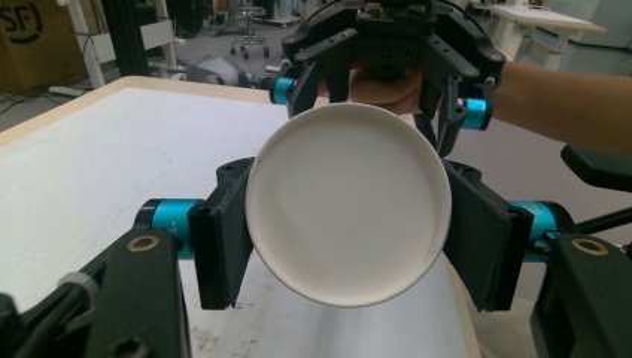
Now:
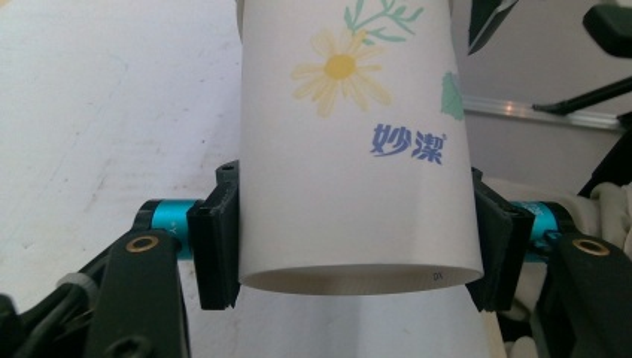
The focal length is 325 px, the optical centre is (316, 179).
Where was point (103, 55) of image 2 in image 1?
[153, 151]
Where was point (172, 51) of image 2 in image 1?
[210, 152]
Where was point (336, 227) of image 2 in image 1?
[350, 270]
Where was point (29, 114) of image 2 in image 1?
[83, 191]
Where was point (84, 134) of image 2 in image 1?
[125, 212]
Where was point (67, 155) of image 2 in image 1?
[107, 228]
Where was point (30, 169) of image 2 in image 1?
[73, 237]
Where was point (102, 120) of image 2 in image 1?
[142, 201]
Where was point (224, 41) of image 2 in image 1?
[255, 148]
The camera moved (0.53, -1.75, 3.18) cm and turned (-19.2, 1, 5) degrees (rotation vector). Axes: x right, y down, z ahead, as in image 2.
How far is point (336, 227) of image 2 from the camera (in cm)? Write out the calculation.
Same point in image 1: (350, 270)
Lens distortion: small
Without the rotation = (350, 270) rotated by (19.2, -1, -5) degrees = (346, 156)
Shift in y = 156 − 227 = -71 px
Pixels from centre = 156 − 179 = -23 px
Depth = (focal length × move down − pixels from centre × move ahead) ÷ shift = (325 × (-1.75) − (-23) × 3.18) ÷ (-71) = (-568.75 − (-73.14)) ÷ (-71) = -495.61 ÷ (-71) = 7.0 cm
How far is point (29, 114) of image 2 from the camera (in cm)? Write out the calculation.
Same point in image 1: (83, 191)
Lens distortion: small
Without the rotation = (83, 191) rotated by (19.2, -1, -5) degrees = (63, 101)
Shift in x = 63 − 29 = 34 px
Pixels from centre = 63 − 316 = -253 px
Depth = (focal length × move right − pixels from centre × move ahead) ÷ shift = (325 × 0.53 − (-253) × 3.18) ÷ 34 = (172.25 − (-804.54)) ÷ 34 = 976.79 ÷ 34 = 28.7 cm
